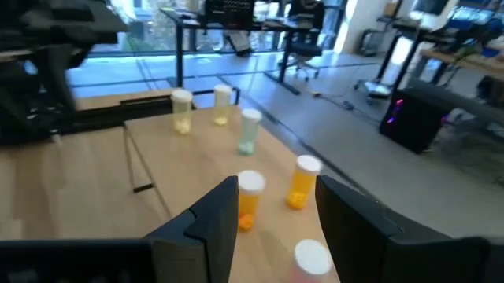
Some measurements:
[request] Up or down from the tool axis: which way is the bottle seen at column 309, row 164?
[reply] The gripper should go down.
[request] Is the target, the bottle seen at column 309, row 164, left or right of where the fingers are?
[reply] My answer: right.
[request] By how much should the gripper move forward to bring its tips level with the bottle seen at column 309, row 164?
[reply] 14.2 cm ahead.
